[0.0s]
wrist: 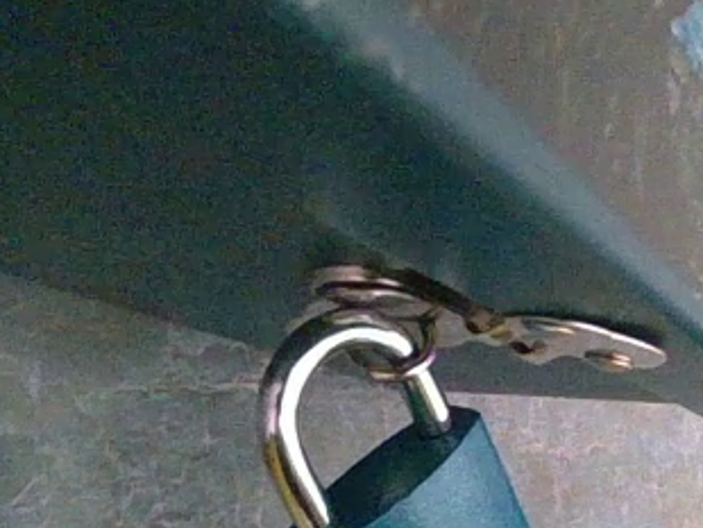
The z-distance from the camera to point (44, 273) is 0.102 m.
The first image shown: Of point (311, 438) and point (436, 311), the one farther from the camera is point (311, 438).
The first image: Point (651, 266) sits 0.073 m from the camera.
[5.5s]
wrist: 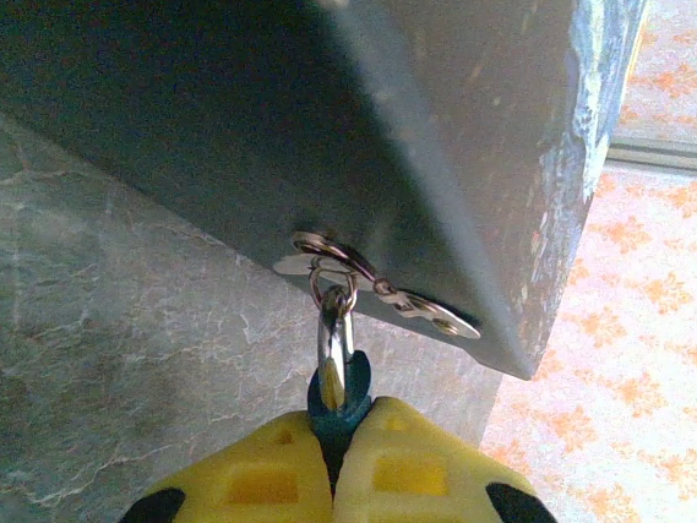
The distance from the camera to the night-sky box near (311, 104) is 0.043 m.
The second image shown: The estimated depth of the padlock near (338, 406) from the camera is 0.081 m.
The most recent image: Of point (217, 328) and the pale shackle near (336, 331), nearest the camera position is the pale shackle near (336, 331).
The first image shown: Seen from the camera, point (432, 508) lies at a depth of 0.089 m.
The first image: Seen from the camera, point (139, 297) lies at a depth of 0.109 m.
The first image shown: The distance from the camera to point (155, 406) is 0.124 m.
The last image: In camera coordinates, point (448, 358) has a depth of 0.361 m.
